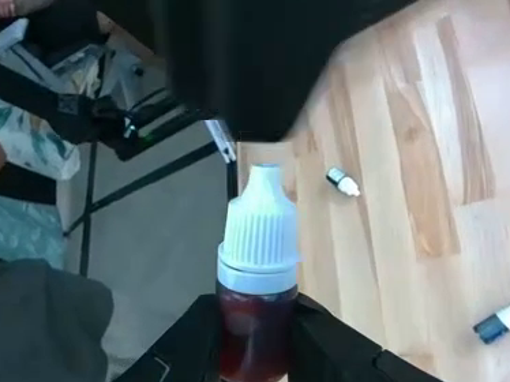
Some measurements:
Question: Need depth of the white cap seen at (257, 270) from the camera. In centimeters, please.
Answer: About 8.9 cm

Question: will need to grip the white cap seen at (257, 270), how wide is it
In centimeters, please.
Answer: About 1.4 cm

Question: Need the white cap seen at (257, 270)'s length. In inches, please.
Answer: About 1.0 in

